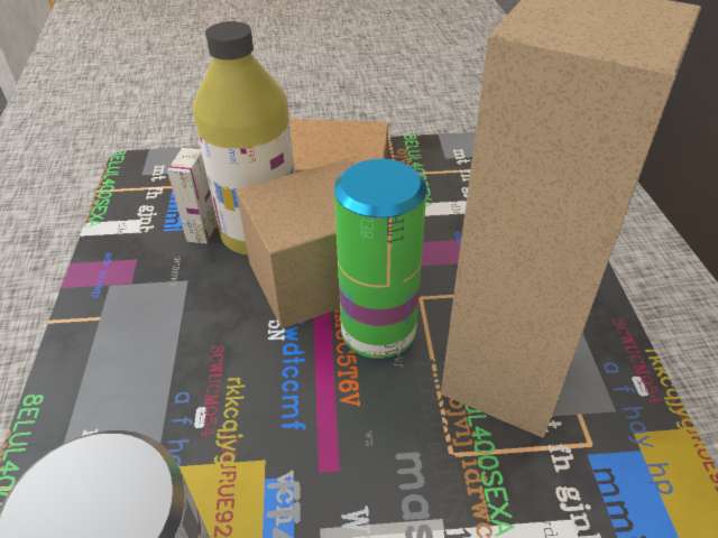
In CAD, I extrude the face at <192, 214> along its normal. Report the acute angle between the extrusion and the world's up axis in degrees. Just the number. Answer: 90
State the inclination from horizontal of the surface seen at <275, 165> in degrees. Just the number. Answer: 90
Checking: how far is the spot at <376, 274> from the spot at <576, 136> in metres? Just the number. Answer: 0.153
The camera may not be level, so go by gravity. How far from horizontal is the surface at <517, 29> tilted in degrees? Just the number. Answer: 0
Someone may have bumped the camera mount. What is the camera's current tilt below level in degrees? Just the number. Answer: 44
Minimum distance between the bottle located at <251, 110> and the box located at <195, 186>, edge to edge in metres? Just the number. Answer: 0.005
